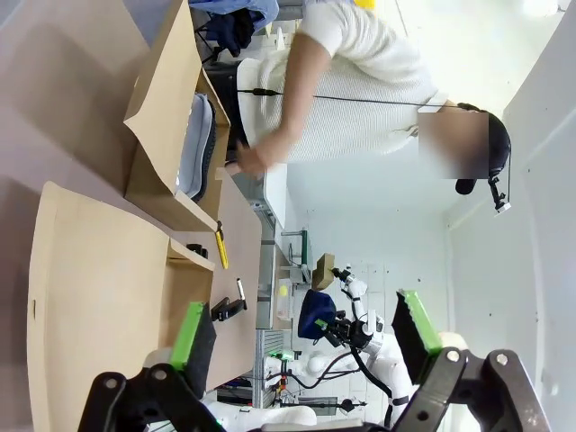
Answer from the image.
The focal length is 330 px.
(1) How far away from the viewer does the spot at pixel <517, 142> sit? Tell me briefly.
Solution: Roughly 2.66 m from the viewpoint.
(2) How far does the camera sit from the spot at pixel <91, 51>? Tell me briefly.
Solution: 0.33 m, roughly.
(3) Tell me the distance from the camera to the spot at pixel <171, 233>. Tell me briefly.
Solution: Estimated at 0.58 m.
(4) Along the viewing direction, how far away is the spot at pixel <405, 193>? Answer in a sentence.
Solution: The camera is 4.10 m from the spot at pixel <405, 193>.
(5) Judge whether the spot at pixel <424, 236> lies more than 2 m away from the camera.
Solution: yes
